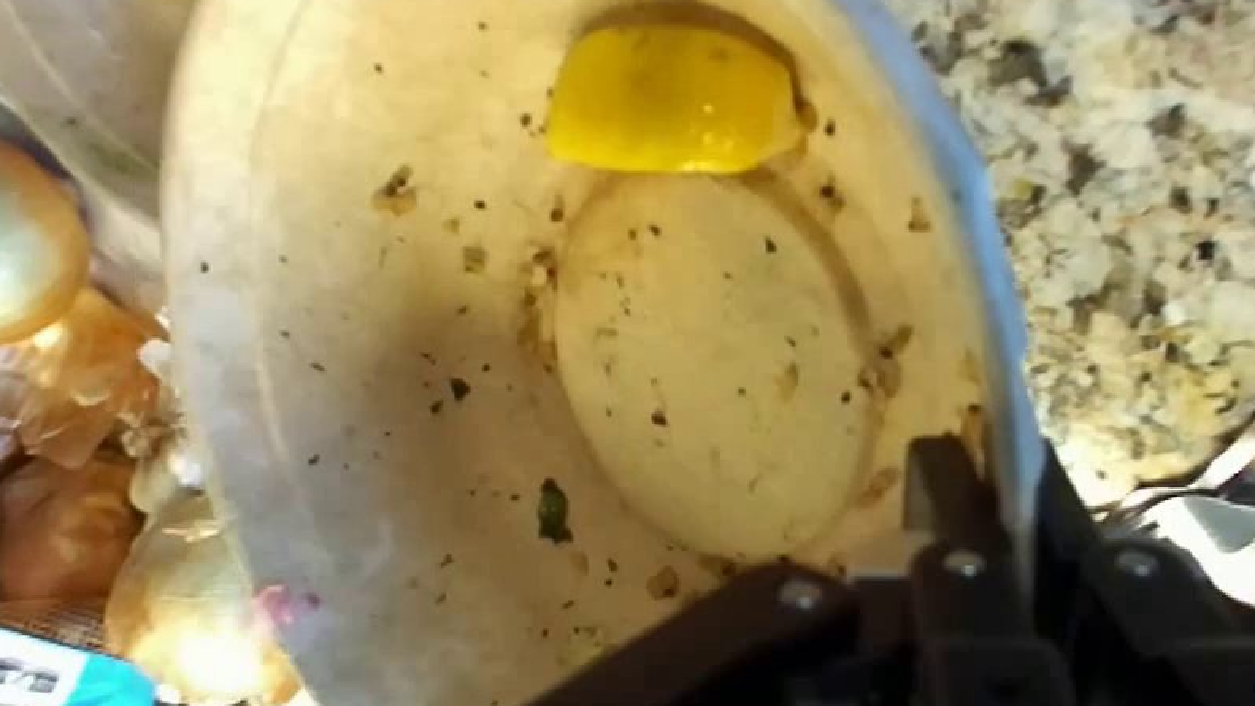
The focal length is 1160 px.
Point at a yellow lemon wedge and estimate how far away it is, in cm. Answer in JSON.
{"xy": [676, 103], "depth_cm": 19.0}
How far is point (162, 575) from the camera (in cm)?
48.2
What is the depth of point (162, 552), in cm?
48.6
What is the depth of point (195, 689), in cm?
49.1
